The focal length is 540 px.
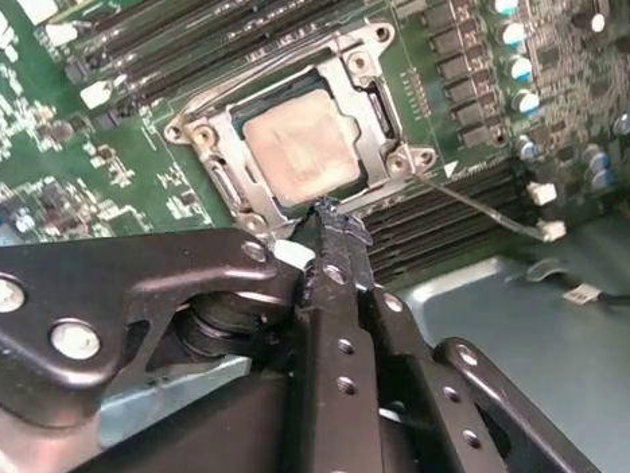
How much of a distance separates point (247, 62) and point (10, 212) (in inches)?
5.19

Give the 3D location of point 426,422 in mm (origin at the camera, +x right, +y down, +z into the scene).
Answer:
(18, 30, 85)

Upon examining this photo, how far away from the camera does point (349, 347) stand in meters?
0.09

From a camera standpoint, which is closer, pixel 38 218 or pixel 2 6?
pixel 2 6

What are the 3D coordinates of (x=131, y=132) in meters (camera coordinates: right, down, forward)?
(-0.079, -0.044, 0.228)

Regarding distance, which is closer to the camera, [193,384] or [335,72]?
[335,72]

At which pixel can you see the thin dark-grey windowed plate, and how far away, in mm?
(269, 85), 218 mm

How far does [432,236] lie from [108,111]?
0.503ft

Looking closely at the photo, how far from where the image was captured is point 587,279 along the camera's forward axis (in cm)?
23.2

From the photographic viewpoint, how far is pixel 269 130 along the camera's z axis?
0.728 ft

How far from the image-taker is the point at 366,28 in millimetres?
211

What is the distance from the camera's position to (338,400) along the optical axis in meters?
0.08

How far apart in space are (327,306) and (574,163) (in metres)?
0.18

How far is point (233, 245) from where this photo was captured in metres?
0.11

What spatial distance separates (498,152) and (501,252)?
53 mm

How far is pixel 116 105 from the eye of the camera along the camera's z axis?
209 mm

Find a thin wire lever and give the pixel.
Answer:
(496, 216)

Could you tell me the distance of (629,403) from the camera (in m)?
0.18

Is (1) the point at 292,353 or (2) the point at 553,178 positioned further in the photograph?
(2) the point at 553,178
